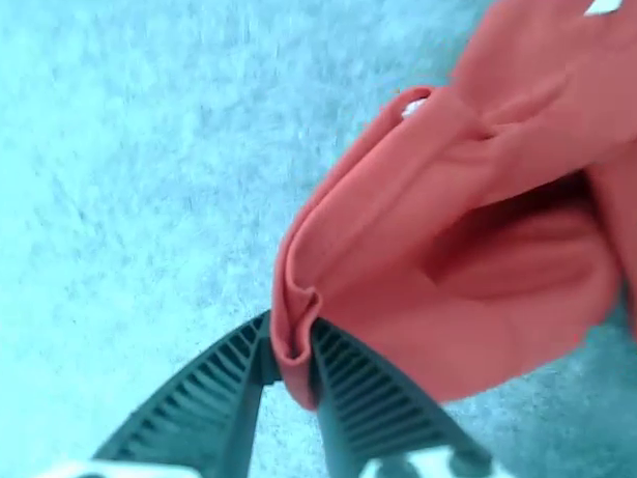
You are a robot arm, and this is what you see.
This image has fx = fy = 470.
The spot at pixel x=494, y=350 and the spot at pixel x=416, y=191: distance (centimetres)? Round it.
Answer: Approximately 7 centimetres
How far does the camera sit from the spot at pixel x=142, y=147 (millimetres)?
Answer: Approximately 267 millimetres
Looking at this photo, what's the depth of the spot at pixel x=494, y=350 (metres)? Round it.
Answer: Approximately 0.18 metres
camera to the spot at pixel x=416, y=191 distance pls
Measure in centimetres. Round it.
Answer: Approximately 15 centimetres
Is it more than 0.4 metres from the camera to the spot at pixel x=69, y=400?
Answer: Nope
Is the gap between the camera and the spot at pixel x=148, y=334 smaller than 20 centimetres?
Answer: Nope
